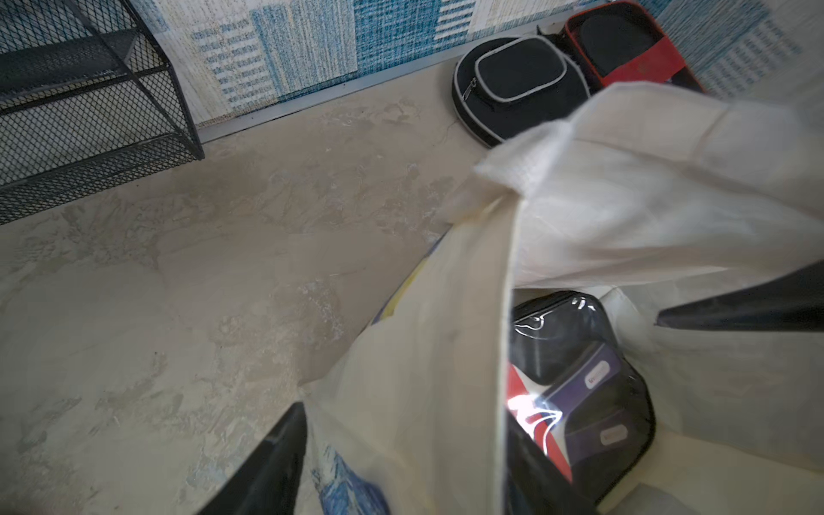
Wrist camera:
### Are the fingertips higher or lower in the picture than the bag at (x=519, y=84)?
lower

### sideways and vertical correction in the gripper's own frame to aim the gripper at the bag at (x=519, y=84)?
right: 171 millimeters; up: 99 millimeters

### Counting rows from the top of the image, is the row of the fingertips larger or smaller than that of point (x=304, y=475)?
smaller

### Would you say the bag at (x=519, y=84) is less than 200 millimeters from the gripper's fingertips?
no

